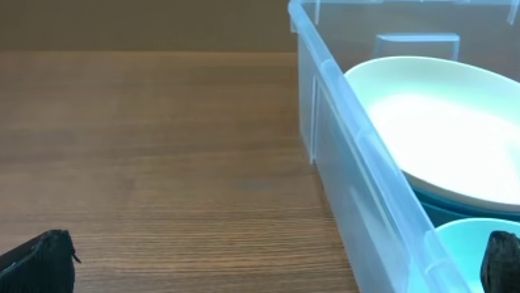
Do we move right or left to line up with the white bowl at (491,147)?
Looks like right.
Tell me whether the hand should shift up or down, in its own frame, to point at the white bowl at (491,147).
You'd move down.
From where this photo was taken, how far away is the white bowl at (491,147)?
Close to 39.0 cm.
